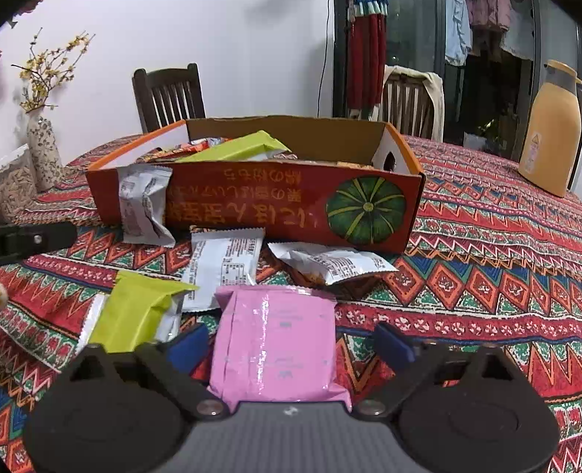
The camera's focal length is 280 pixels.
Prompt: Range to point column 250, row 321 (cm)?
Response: I'd estimate 12.1 cm.

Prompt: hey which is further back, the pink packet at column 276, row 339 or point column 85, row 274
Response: Point column 85, row 274 lies farther out.

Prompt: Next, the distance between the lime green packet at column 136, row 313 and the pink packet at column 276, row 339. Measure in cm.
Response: They're about 7.1 cm apart.

